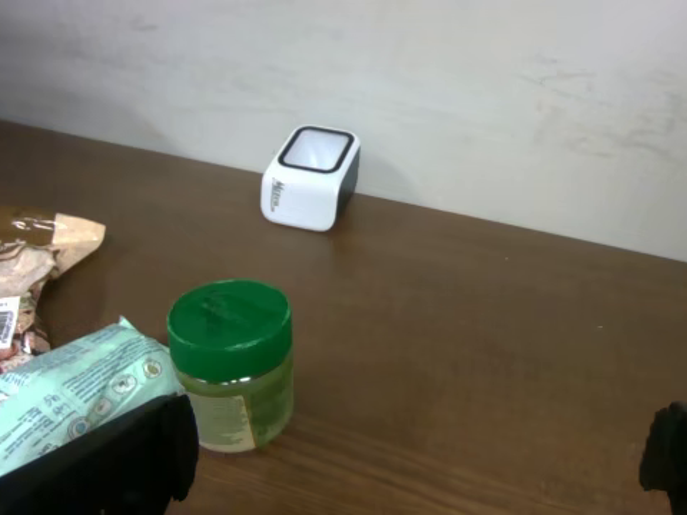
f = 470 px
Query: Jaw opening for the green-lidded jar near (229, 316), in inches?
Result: I'd put it at 2.4 in.
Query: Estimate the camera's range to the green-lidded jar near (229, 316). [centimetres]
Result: About 25.8 cm from the camera.
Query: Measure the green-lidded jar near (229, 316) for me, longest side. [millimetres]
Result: It's 100 mm long.
